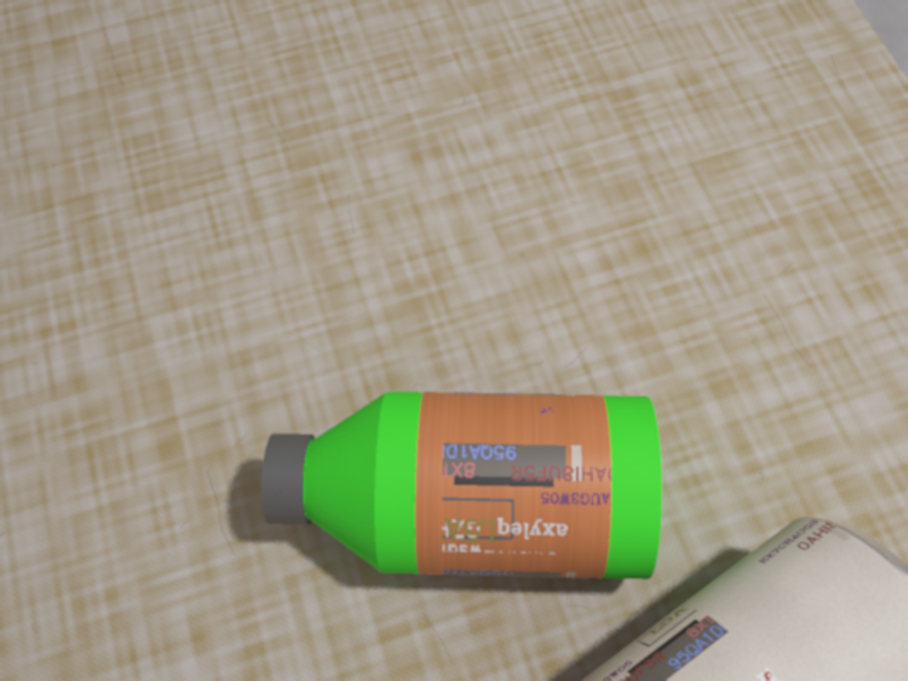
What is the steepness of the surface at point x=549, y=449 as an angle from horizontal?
~3 deg
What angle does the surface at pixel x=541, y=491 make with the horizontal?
~22 deg
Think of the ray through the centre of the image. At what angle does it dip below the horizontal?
~64 deg
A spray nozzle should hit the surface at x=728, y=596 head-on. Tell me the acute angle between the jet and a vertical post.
~56 deg
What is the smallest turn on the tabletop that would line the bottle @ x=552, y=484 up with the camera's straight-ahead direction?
~85 deg
